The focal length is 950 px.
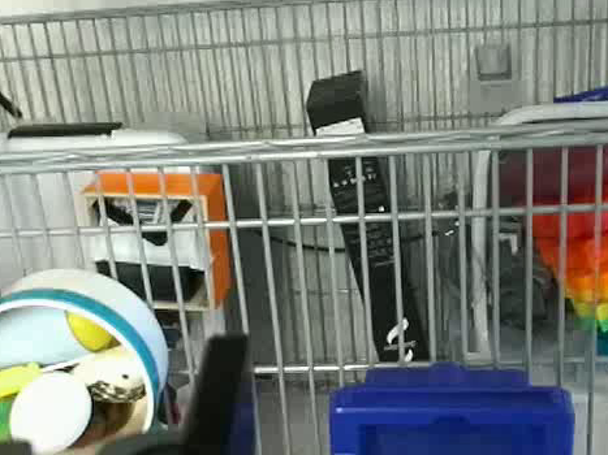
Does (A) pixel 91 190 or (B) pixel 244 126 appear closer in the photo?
(A) pixel 91 190

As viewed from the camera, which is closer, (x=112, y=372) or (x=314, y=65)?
(x=112, y=372)

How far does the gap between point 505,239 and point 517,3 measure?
302mm

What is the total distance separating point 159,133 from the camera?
1.065 metres

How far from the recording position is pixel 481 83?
3.633ft

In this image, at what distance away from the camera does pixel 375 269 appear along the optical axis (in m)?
1.082

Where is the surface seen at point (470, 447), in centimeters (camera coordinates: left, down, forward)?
(-9.3, 12.3, 52.3)

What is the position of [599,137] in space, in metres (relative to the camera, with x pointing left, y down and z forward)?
(-0.173, -0.053, 0.556)

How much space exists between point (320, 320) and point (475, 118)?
366mm

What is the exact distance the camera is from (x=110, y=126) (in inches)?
41.08

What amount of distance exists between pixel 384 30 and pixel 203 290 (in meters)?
0.404

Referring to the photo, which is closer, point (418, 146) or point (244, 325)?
point (418, 146)

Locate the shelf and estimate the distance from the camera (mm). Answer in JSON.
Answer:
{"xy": [292, 150], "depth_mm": 570}

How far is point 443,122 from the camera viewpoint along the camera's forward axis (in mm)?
1207

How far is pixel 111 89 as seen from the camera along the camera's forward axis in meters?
1.296

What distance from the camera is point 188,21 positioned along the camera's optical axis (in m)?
1.246

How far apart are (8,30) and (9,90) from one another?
80 millimetres

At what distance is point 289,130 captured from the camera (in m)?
1.276
